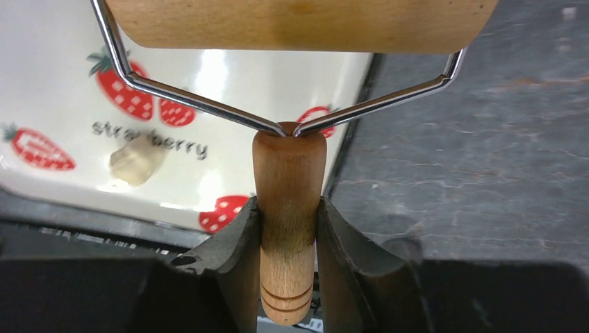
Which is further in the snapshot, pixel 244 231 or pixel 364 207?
pixel 364 207

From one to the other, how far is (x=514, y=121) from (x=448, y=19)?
226 mm

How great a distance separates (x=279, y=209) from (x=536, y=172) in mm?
274

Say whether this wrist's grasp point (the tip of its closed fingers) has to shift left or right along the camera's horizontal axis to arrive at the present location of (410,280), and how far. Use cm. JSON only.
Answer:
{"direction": "right", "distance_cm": 1.6}

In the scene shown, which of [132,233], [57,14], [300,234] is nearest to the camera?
[300,234]

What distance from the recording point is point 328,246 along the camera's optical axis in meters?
0.093

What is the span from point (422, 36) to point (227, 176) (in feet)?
0.816

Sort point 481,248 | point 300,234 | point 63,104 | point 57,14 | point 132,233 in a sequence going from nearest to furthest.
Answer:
point 300,234
point 57,14
point 63,104
point 481,248
point 132,233

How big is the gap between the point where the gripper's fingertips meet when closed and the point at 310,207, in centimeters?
3.1

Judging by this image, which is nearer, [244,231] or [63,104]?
[244,231]

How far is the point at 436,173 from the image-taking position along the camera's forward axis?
0.281 meters

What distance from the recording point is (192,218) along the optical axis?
0.337 metres

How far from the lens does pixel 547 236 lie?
31.5 cm

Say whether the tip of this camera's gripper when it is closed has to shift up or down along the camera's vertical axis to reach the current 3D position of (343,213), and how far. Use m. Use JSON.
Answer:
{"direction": "down", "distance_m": 0.032}

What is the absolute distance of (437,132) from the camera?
0.256 m

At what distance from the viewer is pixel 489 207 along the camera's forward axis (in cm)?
29.9

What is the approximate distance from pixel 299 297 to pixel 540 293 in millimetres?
131

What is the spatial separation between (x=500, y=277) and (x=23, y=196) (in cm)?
46.5

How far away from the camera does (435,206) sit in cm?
30.4

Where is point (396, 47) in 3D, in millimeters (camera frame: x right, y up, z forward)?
(28, 32, 81)

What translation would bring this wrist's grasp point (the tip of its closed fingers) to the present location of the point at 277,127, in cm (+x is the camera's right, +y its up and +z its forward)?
(-0.5, 3.2, -3.8)

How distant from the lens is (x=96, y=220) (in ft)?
1.196

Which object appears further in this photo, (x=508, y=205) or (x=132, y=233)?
(x=132, y=233)

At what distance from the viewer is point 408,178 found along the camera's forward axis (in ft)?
0.942

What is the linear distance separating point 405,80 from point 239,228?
7.55 inches

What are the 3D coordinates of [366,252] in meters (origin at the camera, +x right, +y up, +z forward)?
(0.019, -0.022, 0.079)

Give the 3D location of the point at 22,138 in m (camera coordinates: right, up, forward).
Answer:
(-0.269, 0.029, 0.295)
